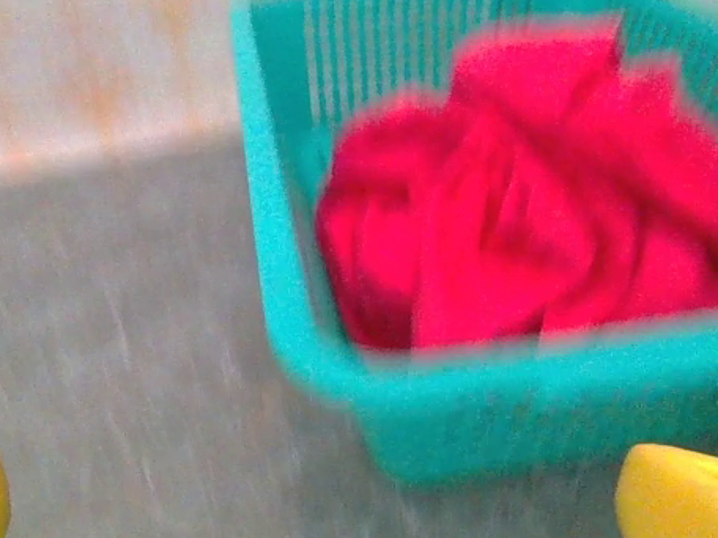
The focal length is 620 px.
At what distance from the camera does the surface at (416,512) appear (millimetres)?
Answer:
~237mm.
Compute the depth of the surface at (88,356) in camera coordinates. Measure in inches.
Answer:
~11.7in.
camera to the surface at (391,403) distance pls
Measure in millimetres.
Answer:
~151mm.
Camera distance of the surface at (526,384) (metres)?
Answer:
~0.153m.
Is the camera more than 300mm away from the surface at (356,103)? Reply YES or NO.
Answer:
YES.
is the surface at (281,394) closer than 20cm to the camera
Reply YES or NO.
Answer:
NO.
